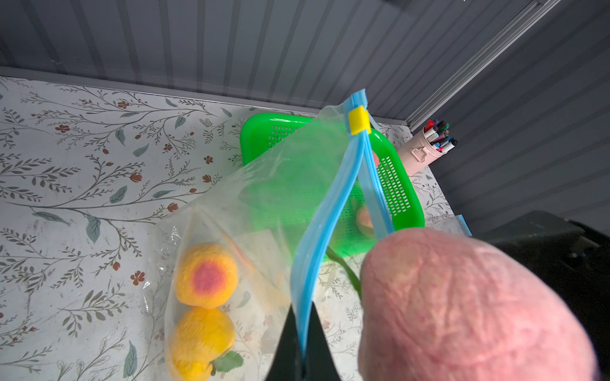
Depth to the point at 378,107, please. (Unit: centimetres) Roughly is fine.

73

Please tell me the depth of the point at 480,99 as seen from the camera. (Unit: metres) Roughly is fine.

0.67

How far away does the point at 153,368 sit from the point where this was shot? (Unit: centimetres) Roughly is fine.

27

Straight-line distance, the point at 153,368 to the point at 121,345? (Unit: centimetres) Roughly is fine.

5

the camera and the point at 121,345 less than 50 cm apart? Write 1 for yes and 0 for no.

1

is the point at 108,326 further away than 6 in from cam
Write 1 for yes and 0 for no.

1

